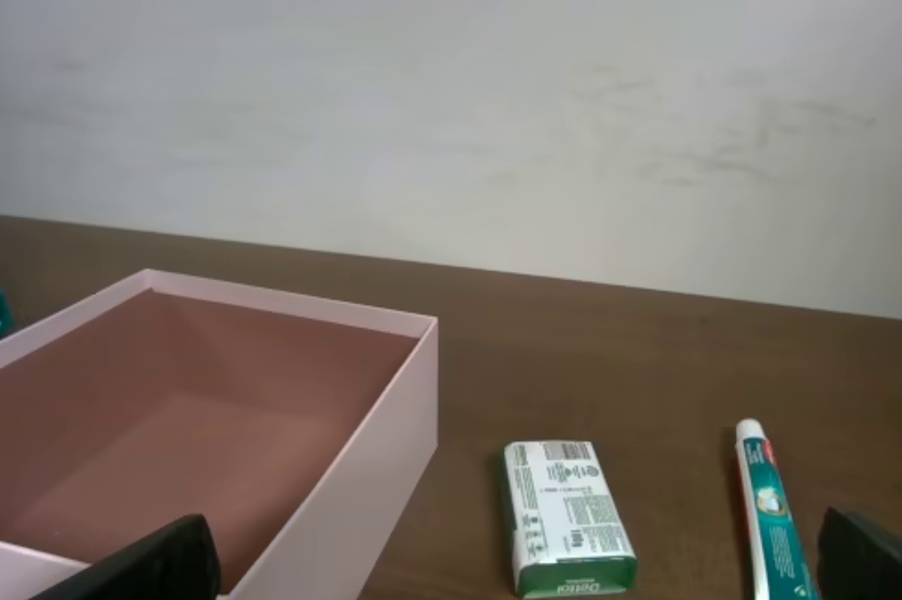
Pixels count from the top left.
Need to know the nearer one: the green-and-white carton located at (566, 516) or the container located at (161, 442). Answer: green-and-white carton
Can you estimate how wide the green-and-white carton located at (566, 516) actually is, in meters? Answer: 0.054
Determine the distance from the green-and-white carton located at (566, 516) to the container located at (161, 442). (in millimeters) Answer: 253
